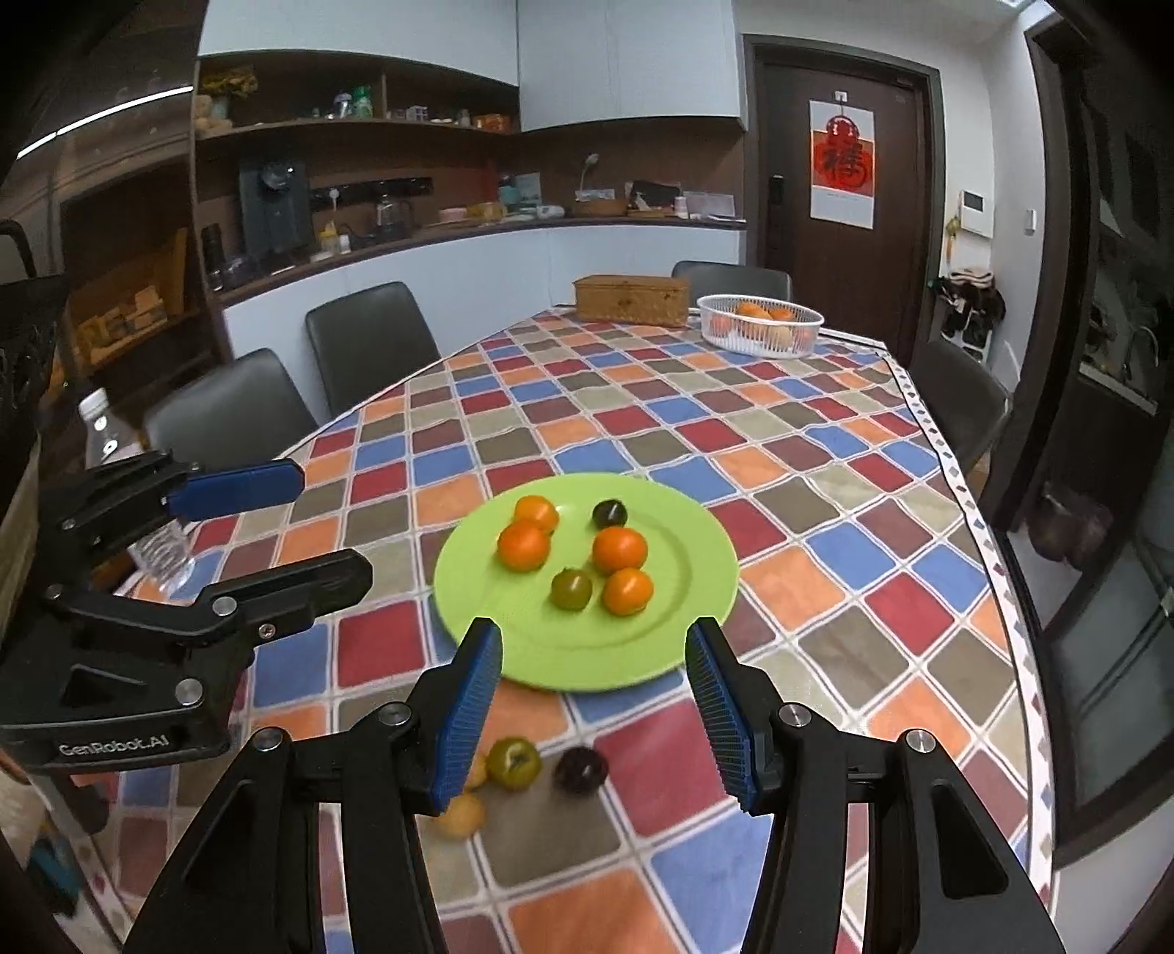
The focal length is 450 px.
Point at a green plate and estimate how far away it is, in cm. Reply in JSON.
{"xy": [588, 650], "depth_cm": 26.9}
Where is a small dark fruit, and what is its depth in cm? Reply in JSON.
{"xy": [580, 770], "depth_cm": 19.5}
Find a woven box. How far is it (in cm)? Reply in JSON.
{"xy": [629, 299], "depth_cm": 92.0}
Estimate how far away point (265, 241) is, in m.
0.966
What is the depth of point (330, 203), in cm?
116.6
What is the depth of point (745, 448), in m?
0.482
